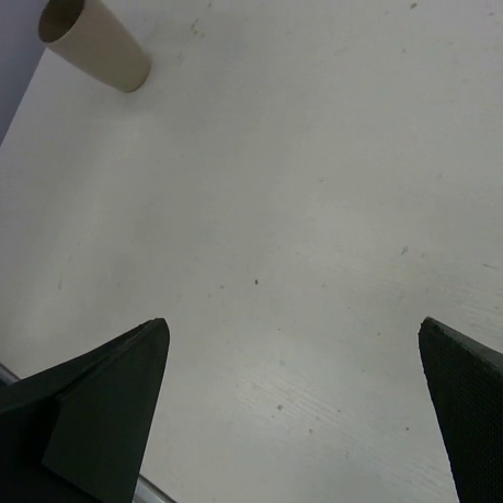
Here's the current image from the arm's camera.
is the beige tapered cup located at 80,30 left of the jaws yes
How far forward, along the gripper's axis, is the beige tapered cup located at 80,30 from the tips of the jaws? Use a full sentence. Only counting the approach direction, the beige tapered cup located at 80,30 is forward of the fingertip plane by 38.6 cm.
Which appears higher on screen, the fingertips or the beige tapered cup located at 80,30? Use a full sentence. The beige tapered cup located at 80,30 is higher in the frame.
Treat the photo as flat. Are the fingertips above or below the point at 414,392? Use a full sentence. In the photo, the fingertips are above the point at 414,392.
